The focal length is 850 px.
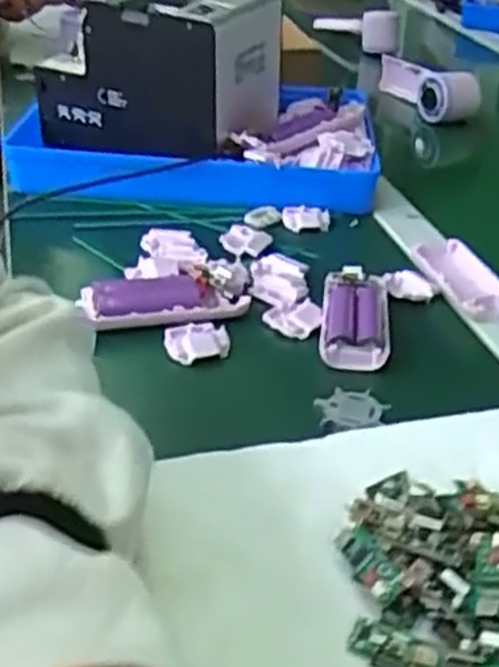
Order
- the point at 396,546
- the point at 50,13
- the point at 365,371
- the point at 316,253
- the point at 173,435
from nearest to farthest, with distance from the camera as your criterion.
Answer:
the point at 396,546 < the point at 173,435 < the point at 365,371 < the point at 316,253 < the point at 50,13

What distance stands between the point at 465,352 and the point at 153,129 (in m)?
0.342

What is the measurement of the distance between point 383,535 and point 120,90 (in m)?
0.492

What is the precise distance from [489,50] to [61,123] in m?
0.859

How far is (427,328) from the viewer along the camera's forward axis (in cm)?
58.9

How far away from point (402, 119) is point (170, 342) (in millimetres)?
631

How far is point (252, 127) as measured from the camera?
30.16 inches

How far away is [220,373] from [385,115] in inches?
26.20

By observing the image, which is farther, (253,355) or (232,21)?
(232,21)

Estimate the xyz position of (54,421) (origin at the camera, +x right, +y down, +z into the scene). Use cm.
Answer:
(-6.4, 2.9, 29.4)

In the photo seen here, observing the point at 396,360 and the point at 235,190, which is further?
the point at 235,190

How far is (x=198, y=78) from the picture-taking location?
697 mm

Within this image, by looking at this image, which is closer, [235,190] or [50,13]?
[235,190]

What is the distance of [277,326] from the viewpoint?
56.7 centimetres

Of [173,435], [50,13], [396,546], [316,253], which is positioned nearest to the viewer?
[396,546]

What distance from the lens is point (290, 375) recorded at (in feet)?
1.725

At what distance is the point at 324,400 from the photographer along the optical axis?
497 mm

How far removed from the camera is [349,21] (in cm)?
121.1

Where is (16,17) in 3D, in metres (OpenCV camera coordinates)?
(-0.280, -0.384, 1.073)

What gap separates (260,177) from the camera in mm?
713

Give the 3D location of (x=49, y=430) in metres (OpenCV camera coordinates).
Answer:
(-0.065, 0.032, 0.292)

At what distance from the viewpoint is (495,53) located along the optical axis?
1.347 metres

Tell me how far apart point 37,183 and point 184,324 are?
240mm
